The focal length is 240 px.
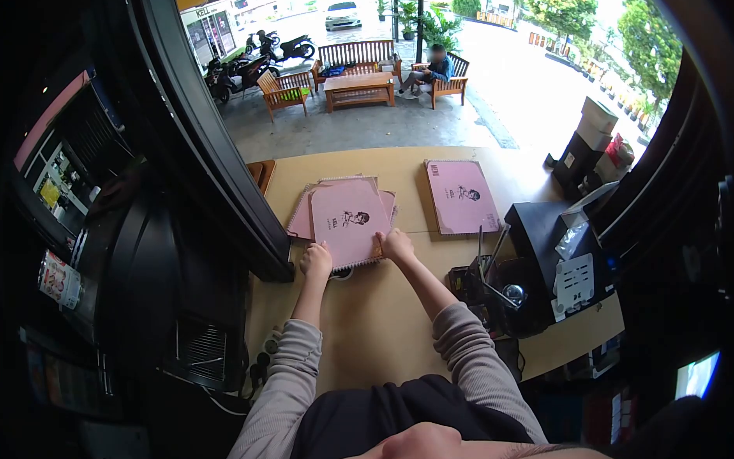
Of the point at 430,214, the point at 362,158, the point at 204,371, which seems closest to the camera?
the point at 204,371

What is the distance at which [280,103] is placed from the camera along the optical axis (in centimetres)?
315.5

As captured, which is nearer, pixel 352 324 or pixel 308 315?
pixel 308 315

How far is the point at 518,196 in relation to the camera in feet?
2.451

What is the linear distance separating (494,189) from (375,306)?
1.941ft

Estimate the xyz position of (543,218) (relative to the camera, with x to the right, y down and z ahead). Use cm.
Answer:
(54.4, -3.8, 59.5)

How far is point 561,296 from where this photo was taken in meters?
0.443

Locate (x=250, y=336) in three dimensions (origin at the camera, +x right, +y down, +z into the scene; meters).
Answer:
(-0.313, 0.283, 0.539)

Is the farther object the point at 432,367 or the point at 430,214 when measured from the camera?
the point at 430,214

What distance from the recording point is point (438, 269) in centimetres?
62.6

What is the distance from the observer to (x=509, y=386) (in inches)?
9.39

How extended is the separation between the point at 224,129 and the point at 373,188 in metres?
0.481

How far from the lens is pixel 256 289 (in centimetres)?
62.6

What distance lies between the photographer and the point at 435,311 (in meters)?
0.442

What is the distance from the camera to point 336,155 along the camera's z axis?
0.912 metres

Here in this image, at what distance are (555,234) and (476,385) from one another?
564mm

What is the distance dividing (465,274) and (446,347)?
0.879 ft

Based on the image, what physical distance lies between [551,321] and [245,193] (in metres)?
0.778

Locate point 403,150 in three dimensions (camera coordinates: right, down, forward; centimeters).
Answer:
(14.2, -31.2, 89.6)

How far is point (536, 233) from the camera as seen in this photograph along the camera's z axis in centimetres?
56.6

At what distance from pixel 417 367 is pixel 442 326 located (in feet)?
0.588

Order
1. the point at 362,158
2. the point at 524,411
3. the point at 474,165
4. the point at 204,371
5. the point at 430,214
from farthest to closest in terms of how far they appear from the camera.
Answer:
the point at 362,158 > the point at 474,165 > the point at 430,214 > the point at 204,371 > the point at 524,411
